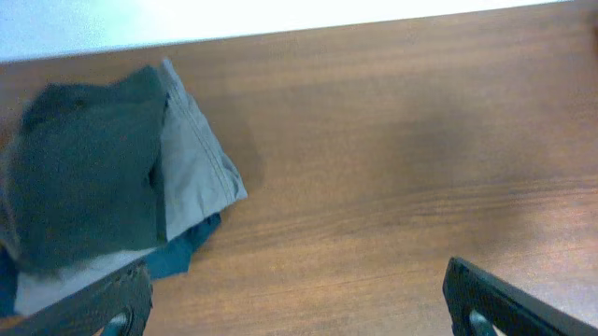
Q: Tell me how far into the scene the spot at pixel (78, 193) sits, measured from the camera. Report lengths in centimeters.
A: About 30.7 cm from the camera.
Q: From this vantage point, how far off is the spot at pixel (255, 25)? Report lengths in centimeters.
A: 58.5 cm from the camera.
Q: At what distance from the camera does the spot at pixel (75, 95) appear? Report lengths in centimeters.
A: Looks like 38.5 cm.
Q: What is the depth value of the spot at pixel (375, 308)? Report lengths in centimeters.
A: The camera is 37.1 cm from the spot at pixel (375, 308).
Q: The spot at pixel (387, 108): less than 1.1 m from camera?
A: yep
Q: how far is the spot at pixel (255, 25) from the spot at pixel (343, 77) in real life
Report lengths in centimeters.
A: I'd say 20.5 cm.
